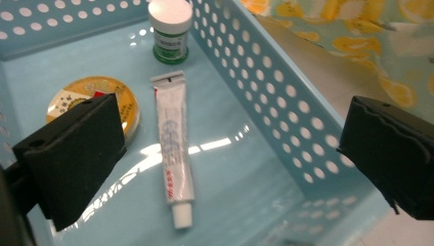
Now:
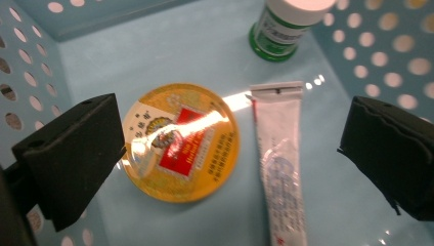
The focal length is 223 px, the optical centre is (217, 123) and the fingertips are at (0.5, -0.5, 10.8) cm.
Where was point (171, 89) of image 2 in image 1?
[88, 80]
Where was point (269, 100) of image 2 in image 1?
[165, 87]
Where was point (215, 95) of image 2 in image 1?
[119, 82]
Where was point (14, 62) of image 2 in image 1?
out of view
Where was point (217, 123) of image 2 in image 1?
[120, 99]
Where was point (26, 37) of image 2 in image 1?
out of view
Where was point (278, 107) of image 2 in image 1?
[170, 90]
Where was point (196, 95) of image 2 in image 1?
[105, 83]
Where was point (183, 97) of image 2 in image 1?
[96, 85]
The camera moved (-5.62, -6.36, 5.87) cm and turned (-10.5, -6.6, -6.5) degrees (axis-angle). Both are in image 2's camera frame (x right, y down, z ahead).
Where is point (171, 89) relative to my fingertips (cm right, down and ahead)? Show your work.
Match in image 1: (88, 80)
Lens distortion: small
Without the rotation = (88, 80) rotated by (10.5, 6.6, 6.5) degrees = (122, 26)
Parallax in y = 26 − 89 = -63 px
Pixels from centre = 26 − 123 = -97 px
Depth = (focal length × move down − pixels from centre × move ahead) / parallax = (223 × (-6.36) − (-97) × 5.87) / (-63) = (-1418.28 − (-569.39)) / (-63) = -848.89 / (-63) = 13.5 cm
Right of the camera = (x − centre x) × depth / focal length = (171 − 217) × 13.5 / 223 = -2.8 cm
Down from the camera = (y − centre y) × depth / focal length = (89 − 123) × 13.5 / 223 = -2.1 cm
From the fingertips = (right, down, depth) − fingertips = (-2.8, -2.1, 13.5) − (0.5, -0.5, 10.8) = (-3.3, -1.6, 2.7) cm
Between the fingers? no
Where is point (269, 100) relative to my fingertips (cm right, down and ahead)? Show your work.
Match in image 1: (165, 87)
Lens distortion: small
Without the rotation = (165, 87) rotated by (10.5, 6.6, 6.5) degrees = (196, 40)
Parallax in x = 196 − 269 = -73 px
Pixels from centre = 196 − 217 = -21 px
Depth = (focal length × move right − pixels from centre × move ahead) / parallax = (223 × (-5.62) − (-21) × 5.87) / (-73) = (-1253.26 − (-123.27)) / (-73) = -1129.99 / (-73) = 15.5 cm
Right of the camera = (x − centre x) × depth / focal length = (269 − 217) × 15.5 / 223 = 3.6 cm
Down from the camera = (y − centre y) × depth / focal length = (100 − 123) × 15.5 / 223 = -1.6 cm
From the fingertips = (right, down, depth) − fingertips = (3.6, -1.6, 15.5) − (0.5, -0.5, 10.8) = (3.1, -1.1, 4.7) cm
Between the fingers? no
